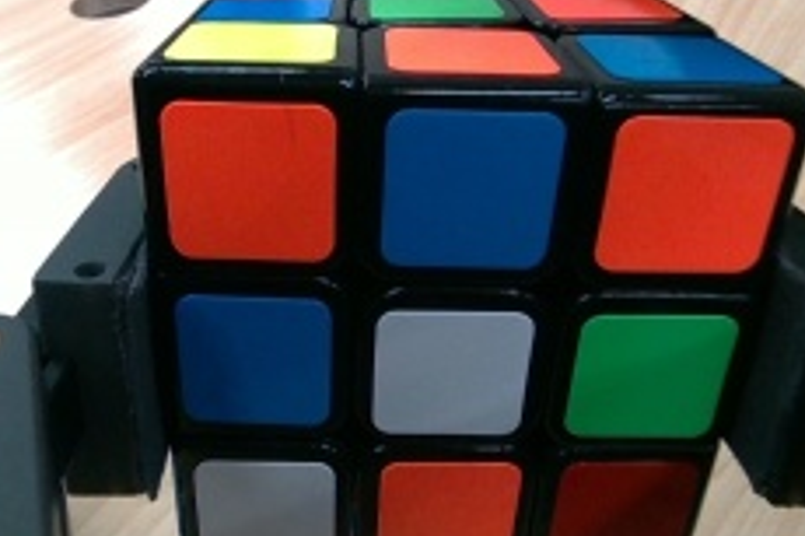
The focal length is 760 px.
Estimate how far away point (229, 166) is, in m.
0.072
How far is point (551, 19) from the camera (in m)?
0.087
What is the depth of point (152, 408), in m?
0.079
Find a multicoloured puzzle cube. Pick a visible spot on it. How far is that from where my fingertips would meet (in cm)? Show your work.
Where the fingertips would meet: pixel (413, 202), depth ~ 11.2 cm
Multicoloured puzzle cube: pixel (474, 152), depth ~ 7.0 cm
Ahead = object depth - fingertip depth = 7.0 - 11.2 = -4.2 cm
Right of the fingertips ~ 0.2 cm
Down from the fingertips ~ -0.5 cm
Total distance = sqrt(ahead**2 + right**2 + down**2) = sqrt((-4.2)**2 + 0.2**2 + (-0.5)**2) = 4.2 cm
